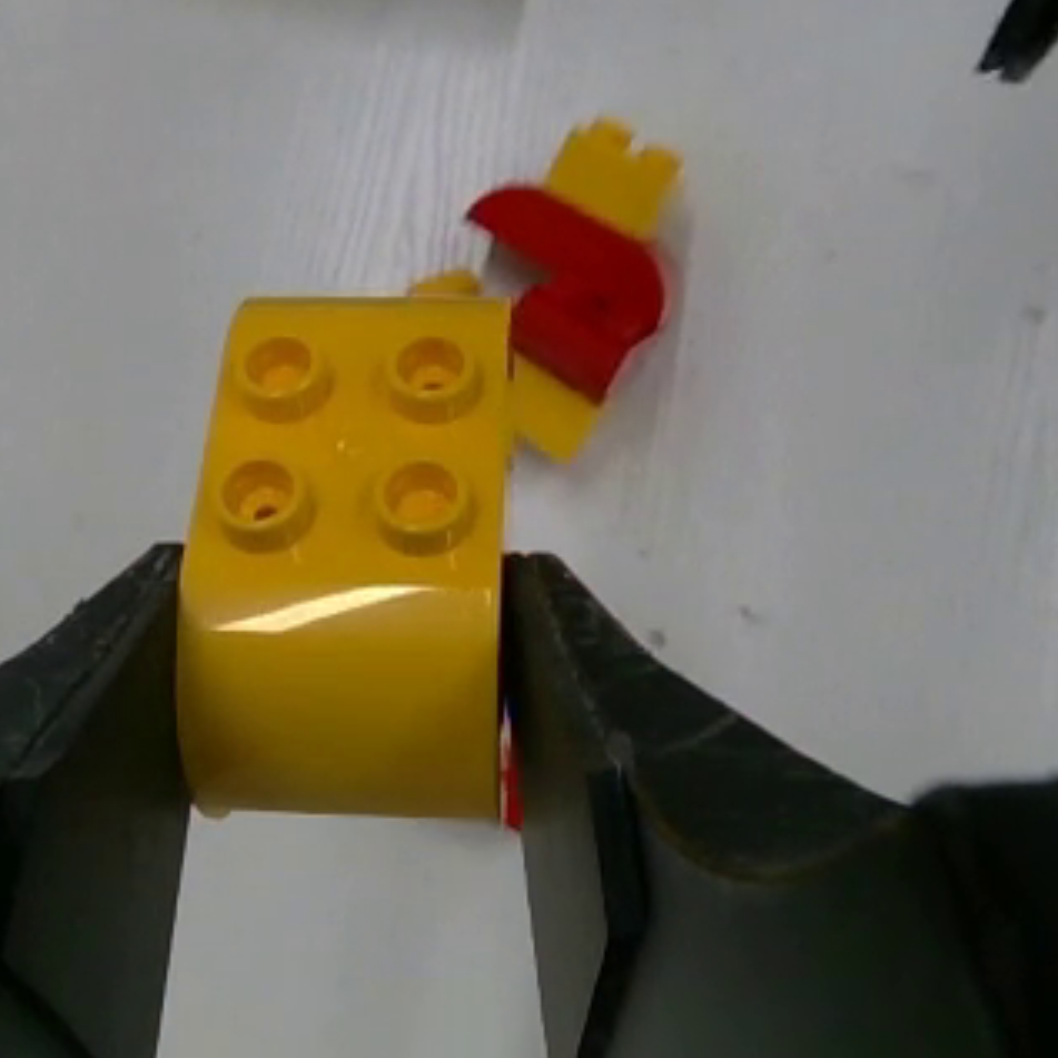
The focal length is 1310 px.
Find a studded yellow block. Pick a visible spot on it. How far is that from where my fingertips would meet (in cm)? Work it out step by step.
Where the fingertips would meet: pixel (349, 578), depth ≈ 14.9 cm
Studded yellow block: pixel (342, 559), depth ≈ 12.9 cm
Forward = object depth - fingertip depth = 12.9 - 14.9 = -2.0 cm
Right of the fingertips ≈ 0.0 cm
Down from the fingertips ≈ -0.4 cm
Straight-line distance = √(forward² + right² + down²) = √((-2.0)² + 0.0² + (-0.4)²) = 2.0 cm
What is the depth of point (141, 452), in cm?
40.4
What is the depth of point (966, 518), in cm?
36.9
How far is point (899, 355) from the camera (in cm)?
37.9
